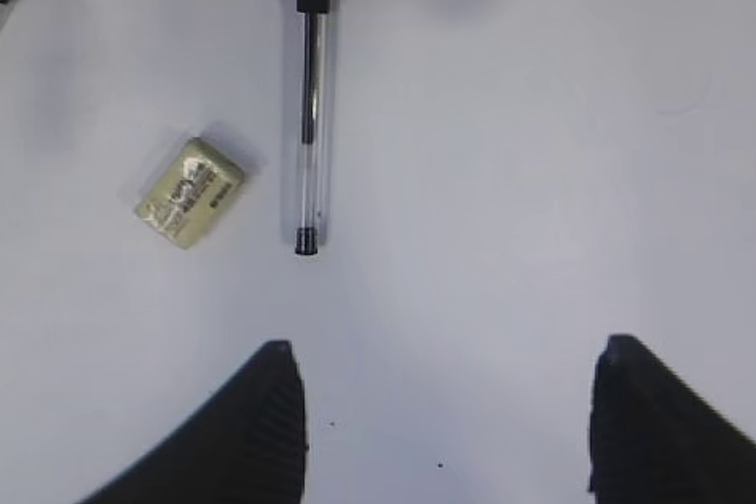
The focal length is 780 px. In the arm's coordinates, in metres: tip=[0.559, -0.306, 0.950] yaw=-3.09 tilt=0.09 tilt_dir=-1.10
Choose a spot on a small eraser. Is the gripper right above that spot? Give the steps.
Small eraser: pixel (195, 193)
Spot straight below the gripper: (452, 118)
Gap right in the image: about -0.086 m
Gap up in the image: about -0.024 m
Image right, in the arm's axes = (cos(yaw), sin(yaw)) = (cos(-3.09), sin(-3.09)) = (-0.999, -0.052)
Image up, in the arm's axes = (-sin(yaw), cos(yaw)) = (0.052, -0.999)
Move = gap right * image right + gap up * image up = -0.086 * (-0.999, -0.052) + (-0.024) * (0.052, -0.999) = (0.085, 0.028) m
New position = tip + move = (0.559, -0.306) + (0.085, 0.028) = (0.644, -0.278) m
Distance to move = sqrt(0.085^2 + 0.028^2) = 0.089 m
Lined up (within 0.02 m)? 0.089 >= 0.02, so no
